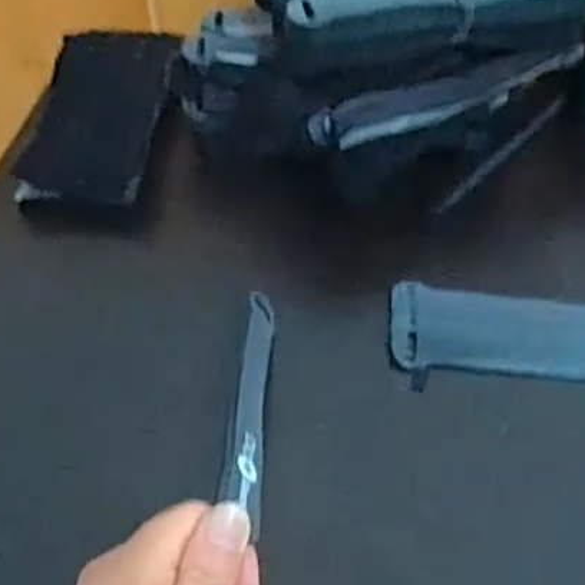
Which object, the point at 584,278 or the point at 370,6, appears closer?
the point at 370,6

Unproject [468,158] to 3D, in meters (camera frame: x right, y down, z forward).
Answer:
(0.124, -0.094, 0.595)

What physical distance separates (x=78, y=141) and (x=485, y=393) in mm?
329

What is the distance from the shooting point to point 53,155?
0.597m

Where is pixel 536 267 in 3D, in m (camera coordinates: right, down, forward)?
(0.180, -0.018, 0.616)

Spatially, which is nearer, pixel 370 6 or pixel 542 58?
pixel 370 6

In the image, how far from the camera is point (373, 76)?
54.6cm

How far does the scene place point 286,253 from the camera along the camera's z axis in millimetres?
588

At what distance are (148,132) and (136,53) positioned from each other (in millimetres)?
74

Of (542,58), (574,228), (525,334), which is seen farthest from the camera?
(574,228)

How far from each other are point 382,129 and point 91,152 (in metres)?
0.211

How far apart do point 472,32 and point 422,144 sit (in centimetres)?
7.6

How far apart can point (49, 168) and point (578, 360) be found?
1.216 ft

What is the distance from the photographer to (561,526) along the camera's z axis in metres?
0.509

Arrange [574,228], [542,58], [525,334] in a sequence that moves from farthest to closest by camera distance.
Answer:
[574,228]
[542,58]
[525,334]

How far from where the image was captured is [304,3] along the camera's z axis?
512 mm

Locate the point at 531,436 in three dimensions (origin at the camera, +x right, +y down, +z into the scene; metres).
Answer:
(0.152, 0.092, 0.527)

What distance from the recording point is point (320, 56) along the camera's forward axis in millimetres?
534

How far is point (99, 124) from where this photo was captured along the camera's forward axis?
61.3cm

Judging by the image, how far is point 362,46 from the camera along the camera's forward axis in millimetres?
534

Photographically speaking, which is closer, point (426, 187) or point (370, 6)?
point (370, 6)

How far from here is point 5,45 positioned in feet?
3.195

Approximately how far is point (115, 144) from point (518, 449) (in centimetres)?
34.6
